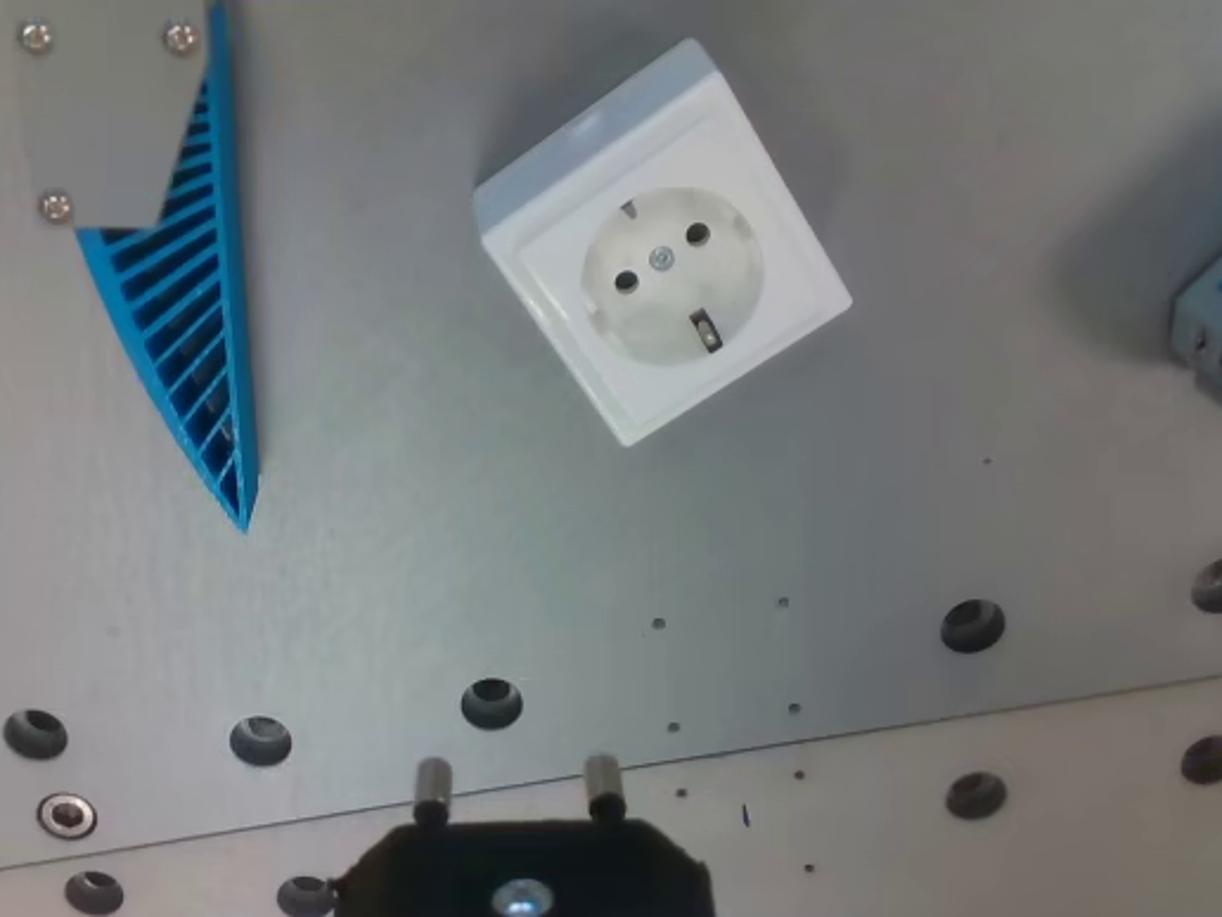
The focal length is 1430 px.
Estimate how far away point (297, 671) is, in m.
0.415
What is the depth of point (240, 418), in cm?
35.2
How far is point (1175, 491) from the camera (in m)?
0.396
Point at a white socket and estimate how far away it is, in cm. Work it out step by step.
Location: (645, 233)
Edges: (575, 120), (744, 372)
Apparent size = √((744 - 575)² + (372 - 120)²) = 303 px
True size ≈ 7.1 cm
Distance = focal length × true size / apparent size = 1430 × 7.1 / 303 = 33.5 cm
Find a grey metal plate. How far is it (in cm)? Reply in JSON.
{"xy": [1014, 174], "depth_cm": 35.6}
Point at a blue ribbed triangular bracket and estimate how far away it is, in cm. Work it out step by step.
Location: (171, 276)
Edges: (93, 275), (242, 265)
Apparent size = √((242 - 93)² + (275 - 265)²) = 149 px
True size ≈ 3.4 cm
Distance = focal length × true size / apparent size = 1430 × 3.4 / 149 = 32.6 cm
